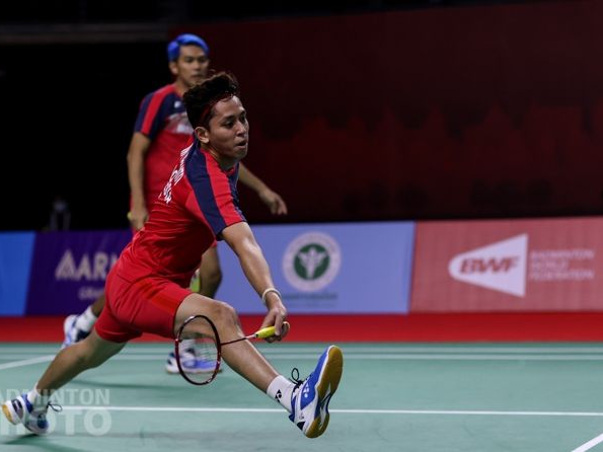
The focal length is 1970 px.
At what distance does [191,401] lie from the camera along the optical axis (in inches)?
364

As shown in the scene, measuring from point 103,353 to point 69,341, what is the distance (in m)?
3.74

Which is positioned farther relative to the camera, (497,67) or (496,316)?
(497,67)

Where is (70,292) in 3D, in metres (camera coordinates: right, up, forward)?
(-2.30, -0.66, 19.64)

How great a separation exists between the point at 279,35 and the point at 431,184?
3105 mm

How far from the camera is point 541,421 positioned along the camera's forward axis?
7811 millimetres

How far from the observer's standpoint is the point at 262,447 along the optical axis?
712 centimetres

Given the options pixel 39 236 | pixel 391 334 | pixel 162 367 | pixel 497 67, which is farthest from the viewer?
pixel 497 67

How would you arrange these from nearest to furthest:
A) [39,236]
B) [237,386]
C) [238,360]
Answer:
1. [238,360]
2. [237,386]
3. [39,236]

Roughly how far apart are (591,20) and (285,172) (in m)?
5.19

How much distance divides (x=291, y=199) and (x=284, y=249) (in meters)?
9.90

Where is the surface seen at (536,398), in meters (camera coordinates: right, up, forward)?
(1.07, -0.79, 8.96)

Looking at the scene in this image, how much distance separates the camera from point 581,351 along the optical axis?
12598mm

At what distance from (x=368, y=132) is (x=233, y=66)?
224 centimetres

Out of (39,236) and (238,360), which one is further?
(39,236)

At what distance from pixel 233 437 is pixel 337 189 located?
20743 millimetres

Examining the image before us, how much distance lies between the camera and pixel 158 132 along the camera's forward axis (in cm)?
1088

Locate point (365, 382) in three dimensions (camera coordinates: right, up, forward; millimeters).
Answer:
(333, -817, 10285)

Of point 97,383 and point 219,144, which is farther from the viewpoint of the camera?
point 97,383

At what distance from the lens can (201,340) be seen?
665cm

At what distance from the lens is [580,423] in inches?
303

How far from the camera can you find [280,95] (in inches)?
1117

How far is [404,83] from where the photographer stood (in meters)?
27.5
